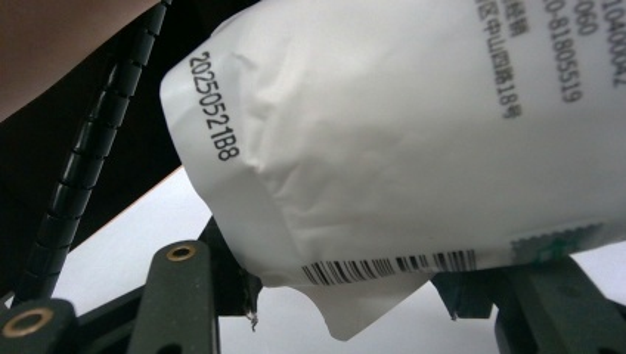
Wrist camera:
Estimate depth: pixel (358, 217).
I'd estimate 2.5 in.
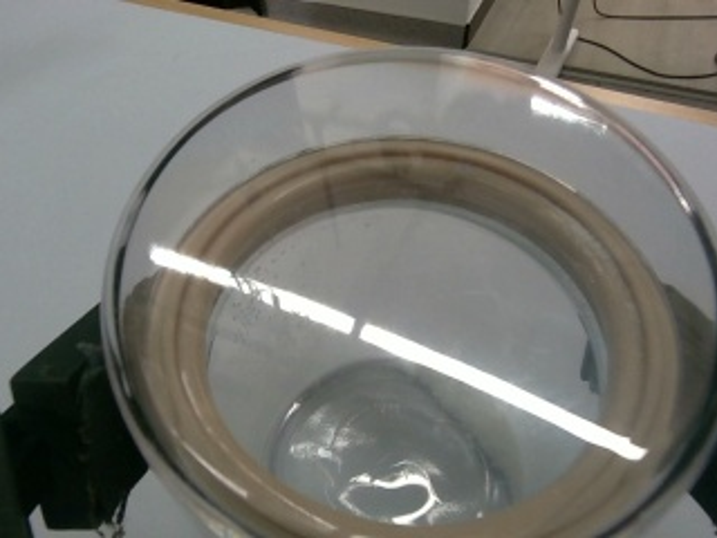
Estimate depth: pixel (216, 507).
I'd estimate 2.5 in.
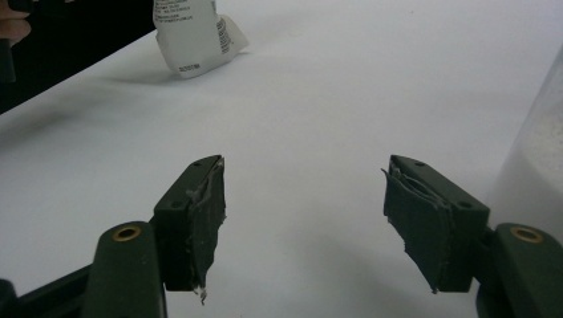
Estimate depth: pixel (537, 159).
I'd estimate 3.6 in.
